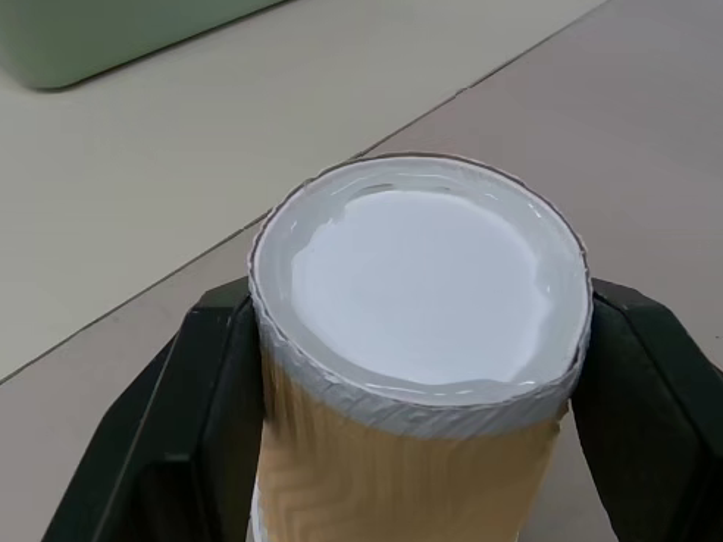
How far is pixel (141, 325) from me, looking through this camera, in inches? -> That's 7.2 in.
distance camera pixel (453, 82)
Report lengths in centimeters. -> Estimated at 27.8 cm.
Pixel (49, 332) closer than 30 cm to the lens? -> yes
